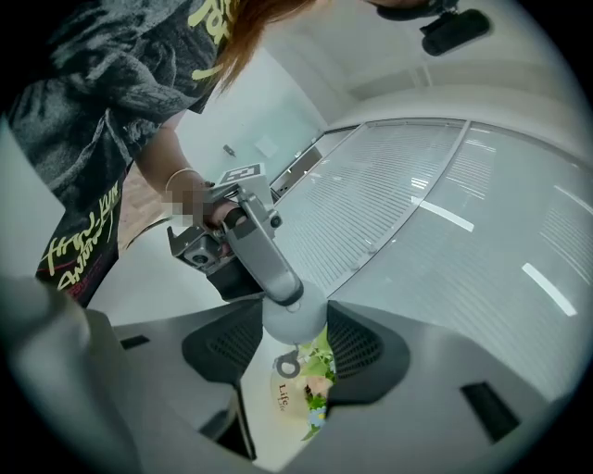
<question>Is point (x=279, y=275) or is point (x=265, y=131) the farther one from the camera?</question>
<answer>Point (x=265, y=131)</answer>
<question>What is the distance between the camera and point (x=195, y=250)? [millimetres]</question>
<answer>125 millimetres</answer>
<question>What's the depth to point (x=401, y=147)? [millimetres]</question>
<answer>697 millimetres</answer>
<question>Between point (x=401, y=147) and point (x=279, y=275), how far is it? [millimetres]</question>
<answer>1110 millimetres</answer>
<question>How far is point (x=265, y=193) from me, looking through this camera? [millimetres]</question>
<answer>170 millimetres</answer>
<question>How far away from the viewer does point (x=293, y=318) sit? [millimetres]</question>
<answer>90 millimetres</answer>
